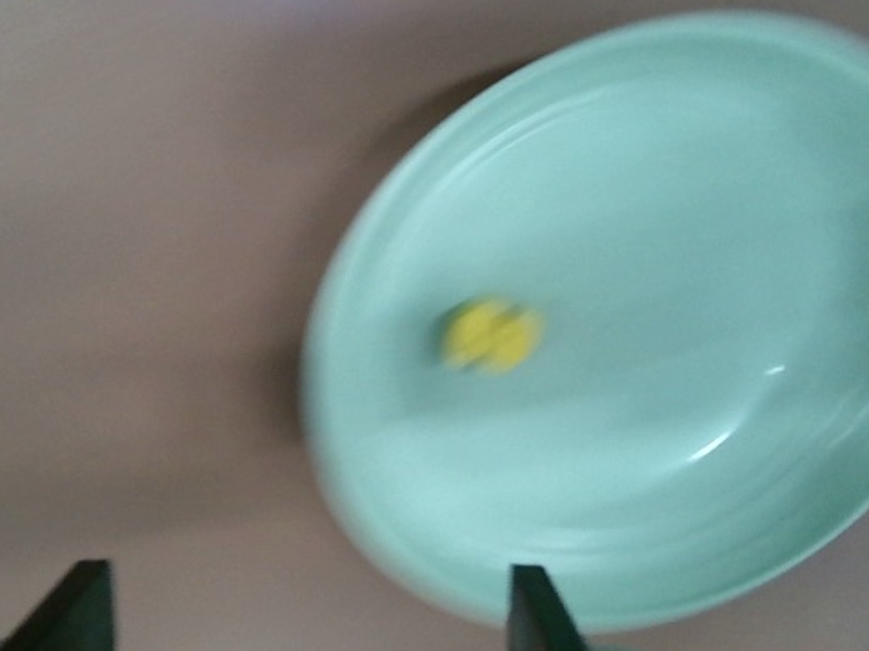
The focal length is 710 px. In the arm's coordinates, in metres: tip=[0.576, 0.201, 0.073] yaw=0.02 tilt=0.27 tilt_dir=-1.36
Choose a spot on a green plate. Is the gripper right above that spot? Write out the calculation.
Green plate: pixel (726, 488)
Going straight down, the gripper lands at: (317, 449)
Error right in the image: about 0.146 m
Error up in the image: about -0.032 m
Image right, in the arm's axes = (cos(yaw), sin(yaw)) = (cos(0.02), sin(0.02)) = (1.000, 0.020)
Image up, in the arm's axes = (-sin(yaw), cos(yaw)) = (-0.020, 1.000)
Move = error right * image right + error up * image up = 0.146 * (1.000, 0.020) + (-0.032) * (-0.020, 1.000) = (0.147, -0.029) m
Goal = tip + move = (0.576, 0.201) + (0.147, -0.029) = (0.723, 0.172) m
Distance to move = sqrt(0.147^2 + (-0.029)^2) = 0.150 m
Lined up (within 0.02 m)? 0.150 >= 0.02, so no
